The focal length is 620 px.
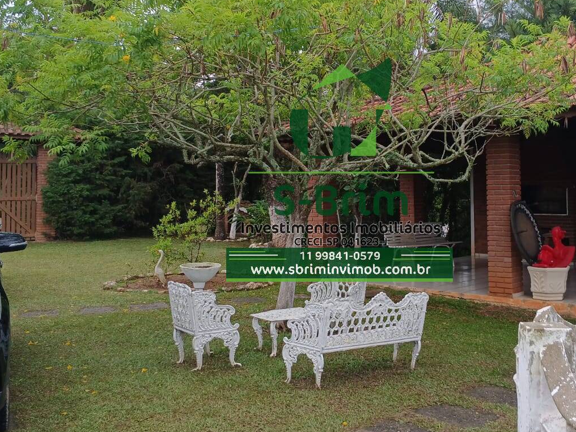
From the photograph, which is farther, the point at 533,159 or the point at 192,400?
the point at 533,159

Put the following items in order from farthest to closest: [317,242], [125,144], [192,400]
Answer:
[125,144] → [317,242] → [192,400]

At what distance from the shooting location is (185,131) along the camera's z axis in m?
7.86

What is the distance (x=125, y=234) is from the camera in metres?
20.7

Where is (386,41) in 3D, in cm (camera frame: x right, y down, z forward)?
(97, -173, 597)

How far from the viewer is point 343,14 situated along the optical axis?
230 inches

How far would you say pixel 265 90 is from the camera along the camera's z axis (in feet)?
20.9

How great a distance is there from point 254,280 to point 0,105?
654 centimetres

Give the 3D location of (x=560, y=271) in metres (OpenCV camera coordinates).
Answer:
(3.92, 0.80, 8.70)

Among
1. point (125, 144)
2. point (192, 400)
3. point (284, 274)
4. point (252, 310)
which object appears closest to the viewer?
point (192, 400)

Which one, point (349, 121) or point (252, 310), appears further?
point (252, 310)

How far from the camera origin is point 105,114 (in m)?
6.99

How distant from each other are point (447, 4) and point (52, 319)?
54.1ft

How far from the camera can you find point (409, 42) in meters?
6.10

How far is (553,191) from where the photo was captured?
41.9 ft

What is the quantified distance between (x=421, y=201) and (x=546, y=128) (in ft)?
20.8

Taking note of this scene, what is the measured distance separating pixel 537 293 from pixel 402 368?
12.1 ft

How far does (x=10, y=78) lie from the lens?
6.72 m

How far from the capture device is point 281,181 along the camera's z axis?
7.82m

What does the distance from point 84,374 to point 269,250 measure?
8.18 m

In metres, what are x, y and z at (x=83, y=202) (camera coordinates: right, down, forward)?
(-6.11, -0.43, 19.19)

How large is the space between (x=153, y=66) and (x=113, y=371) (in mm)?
2960

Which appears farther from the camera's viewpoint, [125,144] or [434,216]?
[125,144]
